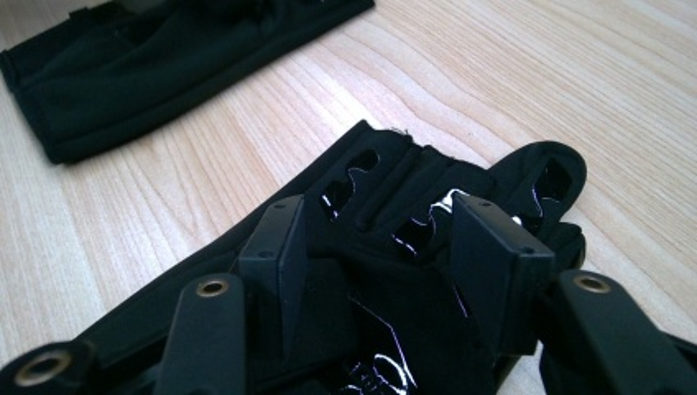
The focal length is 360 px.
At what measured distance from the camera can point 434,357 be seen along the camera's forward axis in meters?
0.105

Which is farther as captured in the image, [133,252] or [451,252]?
[133,252]

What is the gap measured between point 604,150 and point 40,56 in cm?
27.0

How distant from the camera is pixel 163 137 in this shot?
0.531 ft

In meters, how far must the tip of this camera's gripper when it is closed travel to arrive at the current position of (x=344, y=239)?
0.015

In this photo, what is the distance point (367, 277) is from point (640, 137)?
137 mm

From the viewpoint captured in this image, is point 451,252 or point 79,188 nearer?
point 451,252

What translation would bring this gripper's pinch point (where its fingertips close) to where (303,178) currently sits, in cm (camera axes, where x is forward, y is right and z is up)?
(2.5, -2.6, 1.4)

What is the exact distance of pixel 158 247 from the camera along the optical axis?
13.7 cm

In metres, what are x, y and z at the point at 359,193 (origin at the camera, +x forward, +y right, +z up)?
(0.126, 0.004, 0.001)

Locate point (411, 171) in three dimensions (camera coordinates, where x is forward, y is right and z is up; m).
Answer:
(0.129, 0.023, 0.009)

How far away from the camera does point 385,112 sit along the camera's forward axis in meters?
0.165

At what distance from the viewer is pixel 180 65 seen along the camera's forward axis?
0.170m

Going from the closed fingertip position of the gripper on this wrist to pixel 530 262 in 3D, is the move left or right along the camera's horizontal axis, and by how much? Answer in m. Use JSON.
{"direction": "right", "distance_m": 0.025}

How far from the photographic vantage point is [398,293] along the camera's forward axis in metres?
0.112

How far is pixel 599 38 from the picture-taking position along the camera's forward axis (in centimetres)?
18.4

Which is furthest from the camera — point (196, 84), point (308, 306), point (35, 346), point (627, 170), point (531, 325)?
point (196, 84)

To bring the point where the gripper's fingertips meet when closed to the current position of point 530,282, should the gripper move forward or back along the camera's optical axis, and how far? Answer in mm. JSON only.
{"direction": "back", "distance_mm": 45}

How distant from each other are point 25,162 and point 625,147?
0.263 metres

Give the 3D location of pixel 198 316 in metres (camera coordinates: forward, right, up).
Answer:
(0.057, -0.024, -0.019)

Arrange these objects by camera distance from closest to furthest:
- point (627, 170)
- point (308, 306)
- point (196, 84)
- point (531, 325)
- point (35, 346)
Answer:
point (531, 325) → point (308, 306) → point (35, 346) → point (627, 170) → point (196, 84)

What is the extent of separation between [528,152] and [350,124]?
74 millimetres

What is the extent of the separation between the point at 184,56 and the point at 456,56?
5.29 inches

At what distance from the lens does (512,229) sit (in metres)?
0.075

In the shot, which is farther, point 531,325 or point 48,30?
point 48,30

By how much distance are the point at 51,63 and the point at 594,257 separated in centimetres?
25.3

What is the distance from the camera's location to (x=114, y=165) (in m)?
0.155
